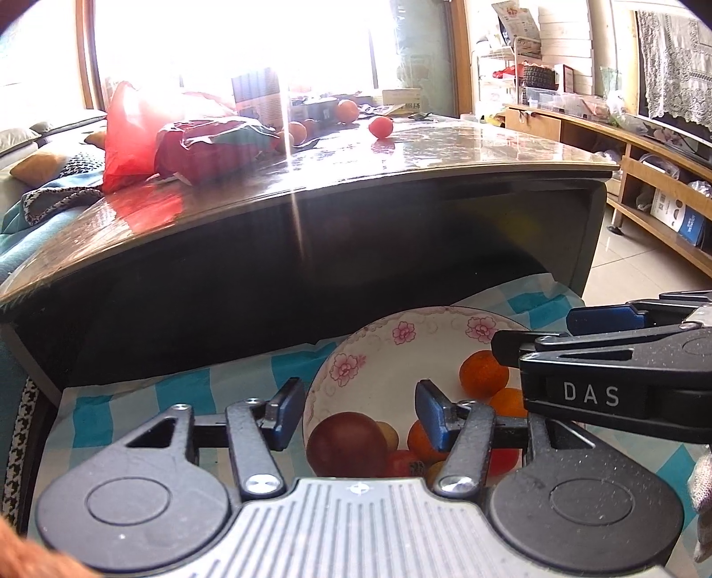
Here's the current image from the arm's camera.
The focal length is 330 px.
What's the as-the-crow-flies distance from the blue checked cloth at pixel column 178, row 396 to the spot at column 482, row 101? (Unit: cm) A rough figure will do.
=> 220 centimetres
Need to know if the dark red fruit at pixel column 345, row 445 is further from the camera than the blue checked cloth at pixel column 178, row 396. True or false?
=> False
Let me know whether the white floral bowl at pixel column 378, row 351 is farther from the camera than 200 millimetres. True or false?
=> True
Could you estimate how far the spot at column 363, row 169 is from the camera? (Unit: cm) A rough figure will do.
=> 21 centimetres
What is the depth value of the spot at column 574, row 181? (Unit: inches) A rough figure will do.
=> 9 inches
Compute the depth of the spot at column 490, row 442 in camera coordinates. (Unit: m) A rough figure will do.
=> 0.08 metres
